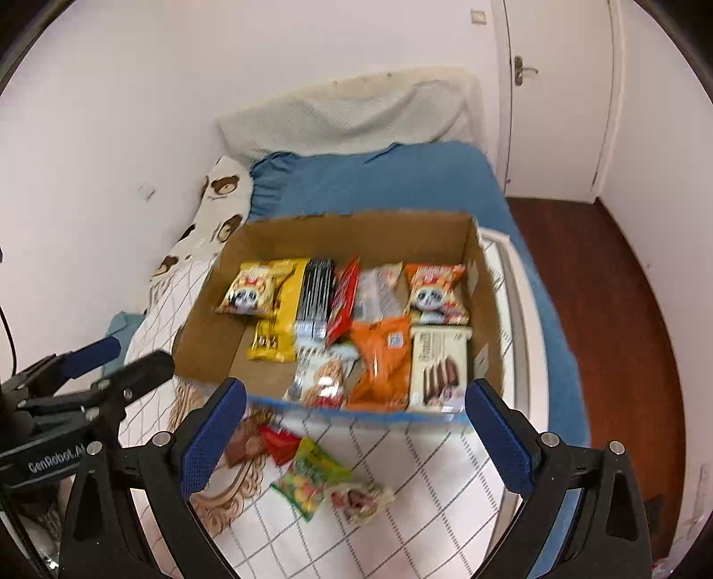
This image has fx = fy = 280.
> Between the small whitish packet at 361,497 and the green candy bag at 310,479, what's the distance?
6.7 centimeters
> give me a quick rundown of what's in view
An open cardboard box of assorted packets sits in front of the gripper, with a few more small packets lying loose nearby. Behind it is a bed with blue bedding, and there's a white door at the back right.
> Estimate the distance that separates the blue sheet at 379,183 and the yellow panda packet at 252,290.
100.4 centimeters
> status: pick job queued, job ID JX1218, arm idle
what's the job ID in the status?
The job ID is JX1218.
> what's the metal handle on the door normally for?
opening and closing the door
> Of the green candy bag at 310,479 and the blue sheet at 379,183, which sits deeper in the scene?
the blue sheet
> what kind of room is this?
It looks like a bedroom.
